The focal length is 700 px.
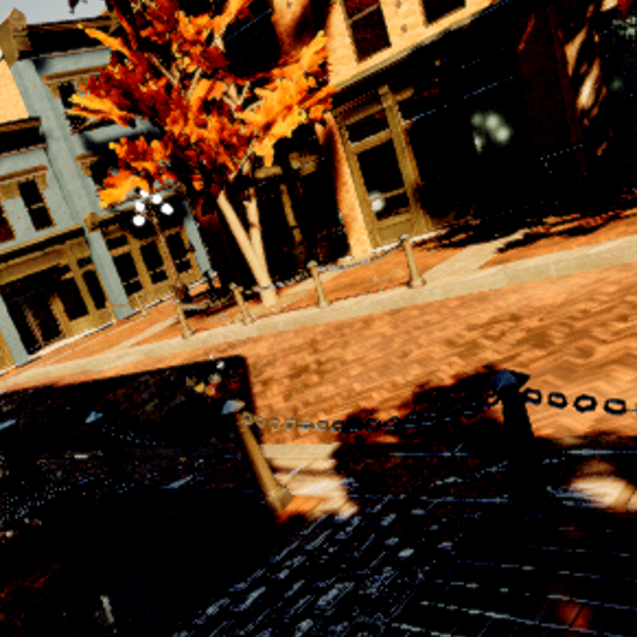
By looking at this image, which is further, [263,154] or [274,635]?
[263,154]

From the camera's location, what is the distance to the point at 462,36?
16.3 meters

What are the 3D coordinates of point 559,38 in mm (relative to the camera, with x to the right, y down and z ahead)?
(4396, -5040, 15601)

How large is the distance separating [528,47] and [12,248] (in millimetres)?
18215

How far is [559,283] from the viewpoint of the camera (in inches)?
384

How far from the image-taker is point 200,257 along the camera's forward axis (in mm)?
32469

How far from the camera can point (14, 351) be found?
977 inches

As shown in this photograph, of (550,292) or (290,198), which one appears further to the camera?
(290,198)

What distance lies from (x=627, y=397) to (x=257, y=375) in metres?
5.81

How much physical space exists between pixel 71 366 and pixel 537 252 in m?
12.3

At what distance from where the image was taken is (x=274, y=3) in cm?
1891

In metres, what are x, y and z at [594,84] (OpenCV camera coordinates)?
(5.16, -4.25, 15.79)

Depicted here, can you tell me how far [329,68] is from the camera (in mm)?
18688

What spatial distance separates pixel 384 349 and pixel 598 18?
9.46 meters

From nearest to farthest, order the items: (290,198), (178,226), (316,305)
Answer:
(316,305) → (290,198) → (178,226)

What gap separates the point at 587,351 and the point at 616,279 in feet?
8.26

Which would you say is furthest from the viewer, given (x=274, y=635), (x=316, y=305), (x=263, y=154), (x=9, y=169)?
(x=9, y=169)

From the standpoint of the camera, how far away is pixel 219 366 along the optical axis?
474 inches

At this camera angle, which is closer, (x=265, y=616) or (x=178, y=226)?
(x=265, y=616)

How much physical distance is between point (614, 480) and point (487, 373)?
305 cm

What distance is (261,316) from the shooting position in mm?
15295

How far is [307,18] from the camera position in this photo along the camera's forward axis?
60.4 feet

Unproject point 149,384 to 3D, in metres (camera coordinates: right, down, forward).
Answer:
(-3.13, 1.24, 12.71)
